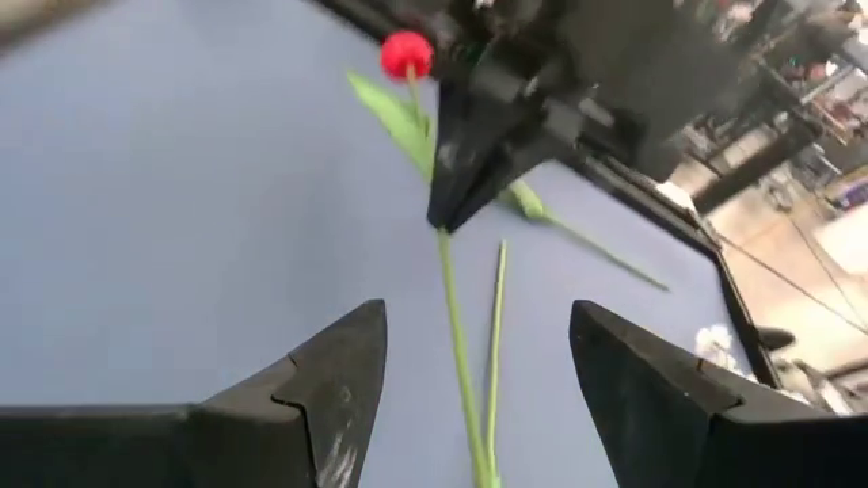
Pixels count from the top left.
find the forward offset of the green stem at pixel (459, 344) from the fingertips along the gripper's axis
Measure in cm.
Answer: around 16.0 cm
